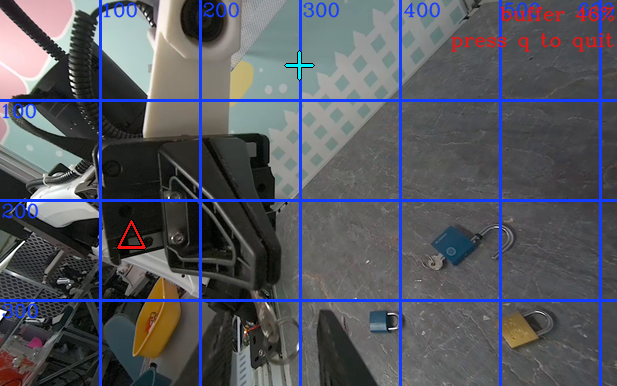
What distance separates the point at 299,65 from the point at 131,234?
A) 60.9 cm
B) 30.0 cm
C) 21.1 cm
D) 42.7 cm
A)
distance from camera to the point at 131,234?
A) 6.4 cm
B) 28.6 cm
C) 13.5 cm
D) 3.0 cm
C)
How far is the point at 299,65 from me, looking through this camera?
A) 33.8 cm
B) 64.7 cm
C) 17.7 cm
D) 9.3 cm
B)
